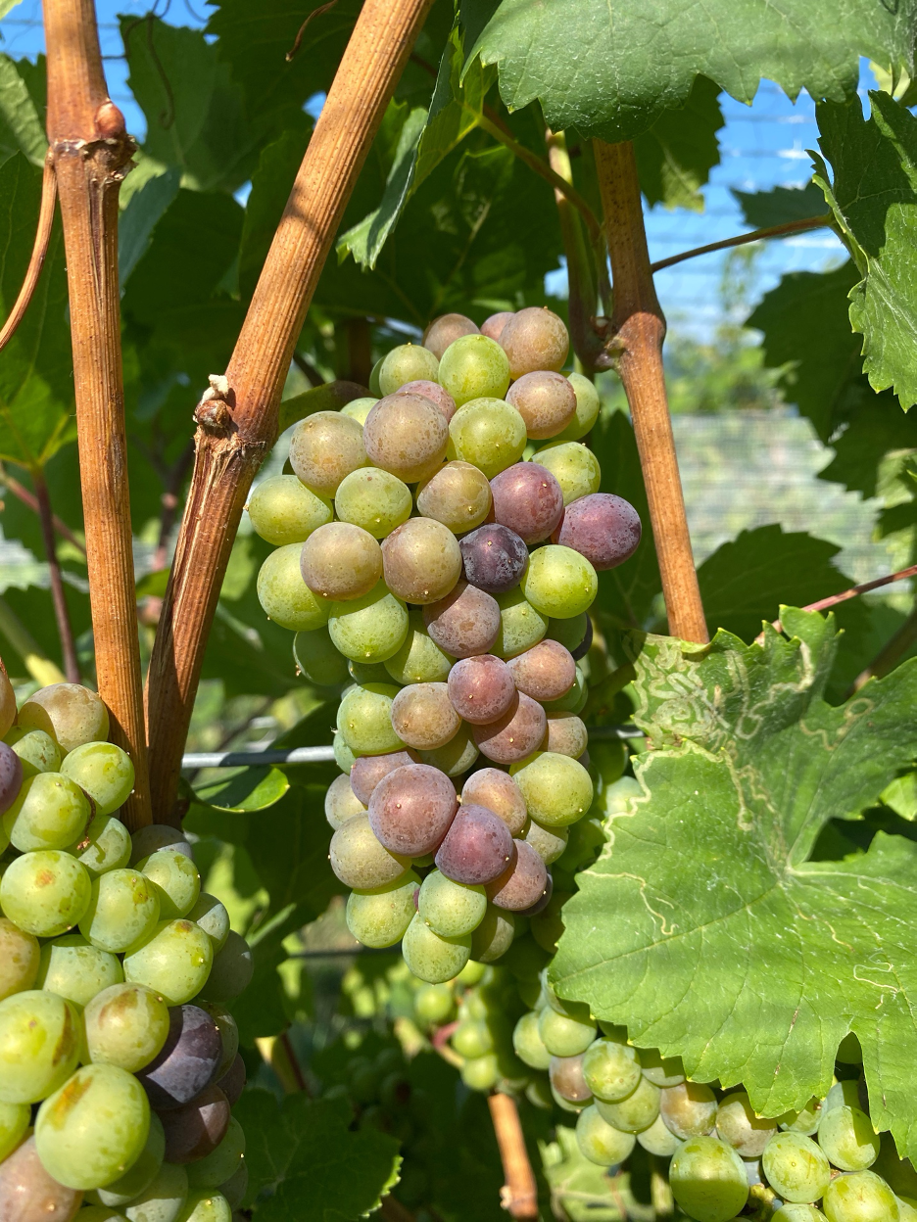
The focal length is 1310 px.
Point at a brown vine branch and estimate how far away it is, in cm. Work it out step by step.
Location: (646, 382)
Opposite edges: (609, 147), (686, 638)
Apparent size = sqrt((686 - 609)^2 + (638 - 147)^2) = 497 px
True size: about 10.0 cm
Distance = focal length * true size / apparent size = 1310 * 10.0 / 497 = 26.4 cm
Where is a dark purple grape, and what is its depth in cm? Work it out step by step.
Location: (183, 1058)
Opposite edges: (158, 1109), (206, 1010)
Apparent size = sqrt((206 - 158)^2 + (1109 - 1010)^2) = 110 px
True size: about 1.8 cm
Distance = focal length * true size / apparent size = 1310 * 1.8 / 110 = 21.4 cm
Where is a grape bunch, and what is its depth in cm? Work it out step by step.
Location: (449, 626)
Opposite edges: (439, 978), (454, 318)
Apparent size = sqrt((454 - 439)^2 + (978 - 318)^2) = 660 px
True size: about 12.4 cm
Distance = focal length * true size / apparent size = 1310 * 12.4 / 660 = 24.6 cm
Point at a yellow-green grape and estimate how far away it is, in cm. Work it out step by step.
Location: (286, 510)
Opposite edges: (246, 506), (333, 513)
Apparent size = sqrt((333 - 246)^2 + (513 - 506)^2) = 87 px
True size: about 1.7 cm
Distance = focal length * true size / apparent size = 1310 * 1.7 / 87 = 25.6 cm
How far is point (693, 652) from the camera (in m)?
0.260
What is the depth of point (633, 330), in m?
0.264
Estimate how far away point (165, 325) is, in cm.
35.1
